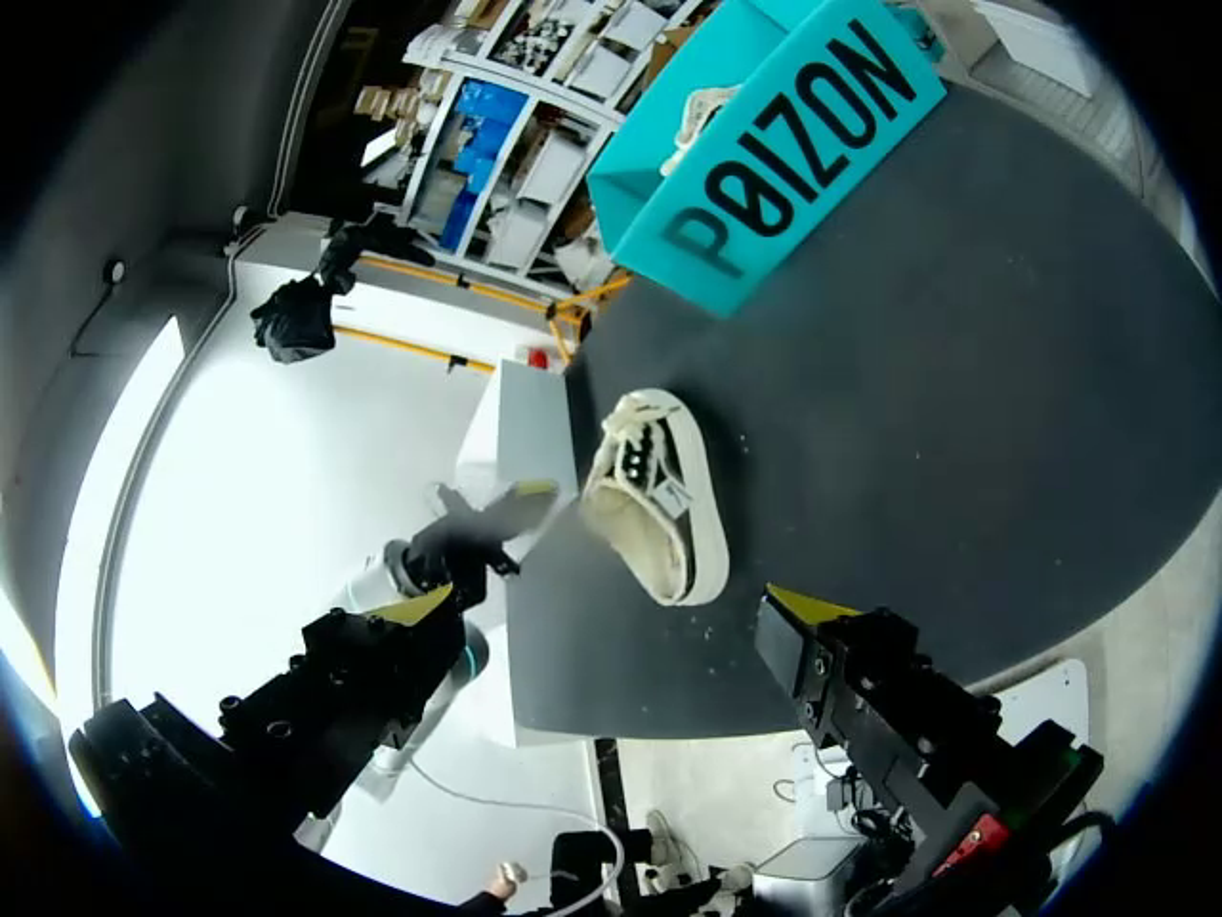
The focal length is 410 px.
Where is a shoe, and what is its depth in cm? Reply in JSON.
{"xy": [646, 497], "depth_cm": 35.4}
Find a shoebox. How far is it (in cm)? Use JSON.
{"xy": [694, 237], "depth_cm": 33.6}
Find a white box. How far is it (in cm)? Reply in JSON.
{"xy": [562, 157], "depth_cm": 170.9}
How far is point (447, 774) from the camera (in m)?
1.14
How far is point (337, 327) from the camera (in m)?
1.37
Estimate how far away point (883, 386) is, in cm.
25.3
